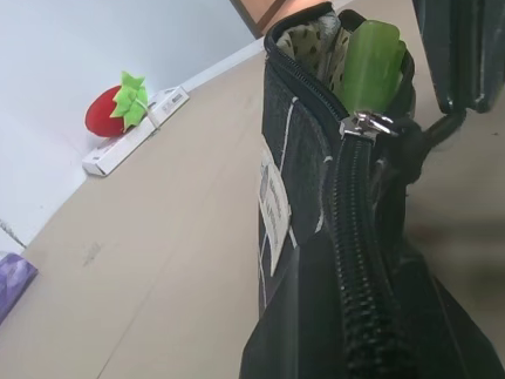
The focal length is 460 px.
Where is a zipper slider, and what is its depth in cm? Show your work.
Location: (362, 124)
Opposite edges: (341, 122), (396, 131)
Apparent size = √((396 − 341)² + (131 − 122)²) = 56 px
True size ≈ 1.2 cm
Distance from the camera = focal length × true size ÷ apparent size = 460 × 1.2 ÷ 56 = 9.9 cm
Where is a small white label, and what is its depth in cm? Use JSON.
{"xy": [279, 216], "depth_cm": 14.7}
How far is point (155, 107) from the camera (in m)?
0.688
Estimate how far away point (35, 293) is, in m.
0.451
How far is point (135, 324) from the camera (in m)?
0.290
